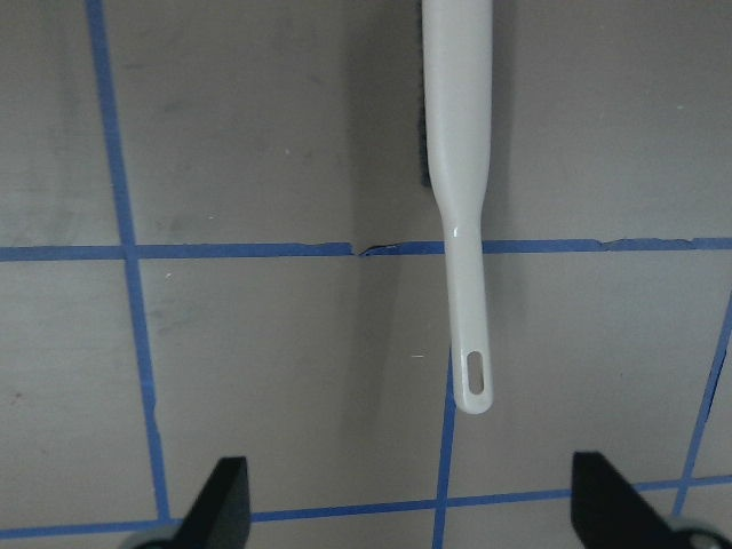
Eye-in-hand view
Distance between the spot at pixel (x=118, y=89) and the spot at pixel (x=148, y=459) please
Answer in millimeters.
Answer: 280 mm
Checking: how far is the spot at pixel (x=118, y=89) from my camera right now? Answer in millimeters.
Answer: 329 mm
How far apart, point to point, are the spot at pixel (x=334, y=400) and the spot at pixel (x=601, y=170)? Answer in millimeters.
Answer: 270 mm
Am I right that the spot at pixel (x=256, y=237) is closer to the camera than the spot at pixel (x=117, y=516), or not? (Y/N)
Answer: Y
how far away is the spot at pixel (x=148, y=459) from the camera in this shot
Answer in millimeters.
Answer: 421 mm
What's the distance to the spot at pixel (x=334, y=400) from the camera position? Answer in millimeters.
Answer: 426 mm
